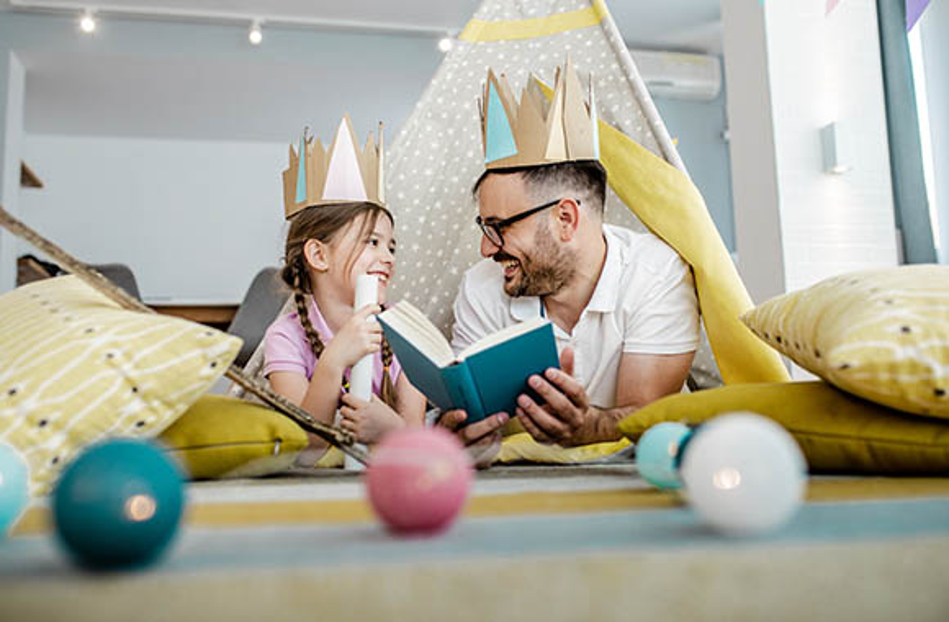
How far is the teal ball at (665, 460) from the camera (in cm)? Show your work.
Edge pixels: (664, 422), (664, 490)
Physical size: about 5.6 cm
Size in the image = 490 - 422 = 68 px
Focal length: about 800 px
Depth = focal length * physical size / size in the image = 800 * 5.6 / 68 = 65.9 cm
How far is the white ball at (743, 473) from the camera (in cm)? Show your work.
Edge pixels: (679, 473), (808, 474)
Physical size: about 7.1 cm
Size in the image = sqrt((808 - 679)^2 + (474 - 473)^2) = 129 px
Depth = focal length * physical size / size in the image = 800 * 7.1 / 129 = 44.0 cm
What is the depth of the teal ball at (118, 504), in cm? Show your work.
Edge pixels: (50, 504), (186, 504)
Physical size: about 6.4 cm
Size in the image = 186 - 50 = 136 px
Depth = focal length * physical size / size in the image = 800 * 6.4 / 136 = 37.6 cm
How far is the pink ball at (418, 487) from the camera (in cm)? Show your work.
Edge pixels: (365, 480), (473, 480)
Physical size: about 6.0 cm
Size in the image = 473 - 365 = 108 px
Depth = focal length * physical size / size in the image = 800 * 6.0 / 108 = 44.4 cm
